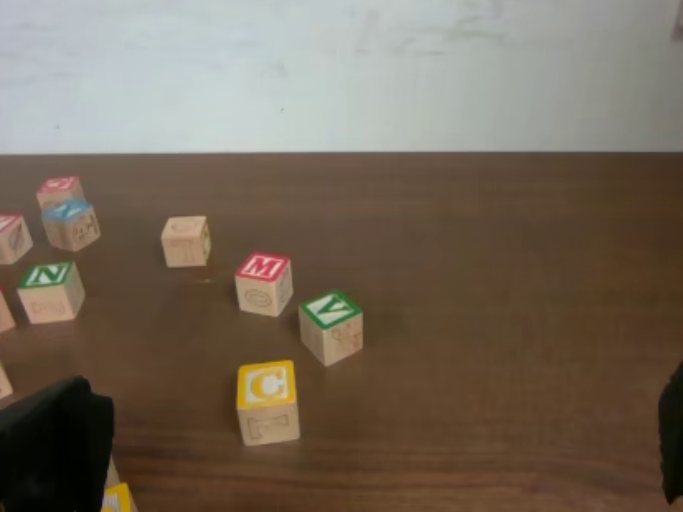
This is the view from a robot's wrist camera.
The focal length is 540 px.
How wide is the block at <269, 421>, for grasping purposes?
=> Around 1.2 inches across.
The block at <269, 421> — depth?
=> I'd estimate 11.1 inches.
